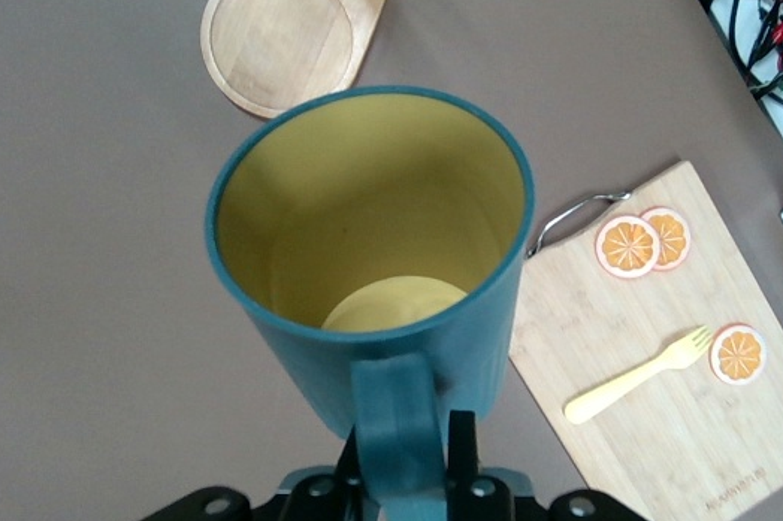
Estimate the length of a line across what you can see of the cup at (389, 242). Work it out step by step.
Physical span ≈ 10.2 cm
Opposite edges: (298, 108), (495, 397)
Span in the image = √((495 - 298)² + (397 - 108)²) = 350 px
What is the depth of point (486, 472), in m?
0.129
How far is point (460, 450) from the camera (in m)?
0.137
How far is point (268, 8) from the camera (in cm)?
49.3
